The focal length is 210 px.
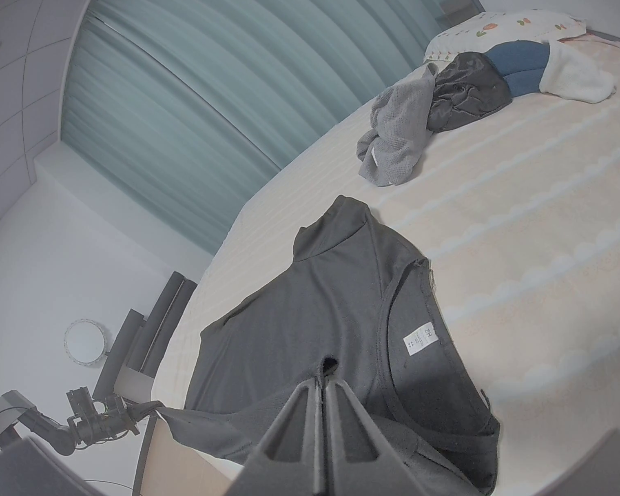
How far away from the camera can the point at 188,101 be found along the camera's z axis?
140.2 centimetres

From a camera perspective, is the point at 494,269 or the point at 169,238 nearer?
the point at 494,269

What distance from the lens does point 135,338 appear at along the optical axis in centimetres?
167.1

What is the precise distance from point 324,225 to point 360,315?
0.756ft

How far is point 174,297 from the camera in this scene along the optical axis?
211.5cm

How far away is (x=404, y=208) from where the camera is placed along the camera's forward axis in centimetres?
30.1

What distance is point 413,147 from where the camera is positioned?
12.92 inches

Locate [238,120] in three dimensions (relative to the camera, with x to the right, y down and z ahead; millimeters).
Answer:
(-555, -1001, 1491)

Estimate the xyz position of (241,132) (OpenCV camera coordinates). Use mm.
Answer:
(-543, -925, 1559)

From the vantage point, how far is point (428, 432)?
11.2 cm

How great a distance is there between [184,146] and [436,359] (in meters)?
2.17

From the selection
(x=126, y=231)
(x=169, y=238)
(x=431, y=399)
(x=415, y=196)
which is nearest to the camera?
(x=431, y=399)

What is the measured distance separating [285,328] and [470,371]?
10.38 inches

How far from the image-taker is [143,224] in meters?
2.14

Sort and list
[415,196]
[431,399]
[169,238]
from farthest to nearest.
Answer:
[169,238], [415,196], [431,399]

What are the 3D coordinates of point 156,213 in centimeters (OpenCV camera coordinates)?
(-189.7, -47.0, 229.8)

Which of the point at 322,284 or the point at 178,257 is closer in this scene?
the point at 322,284

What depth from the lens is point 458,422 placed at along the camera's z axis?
4.06 inches

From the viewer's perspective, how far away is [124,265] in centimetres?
192.6

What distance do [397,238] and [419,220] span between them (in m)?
0.04

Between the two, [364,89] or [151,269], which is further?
[151,269]

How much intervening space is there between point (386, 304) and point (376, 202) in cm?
20.5

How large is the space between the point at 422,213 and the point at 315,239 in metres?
0.21
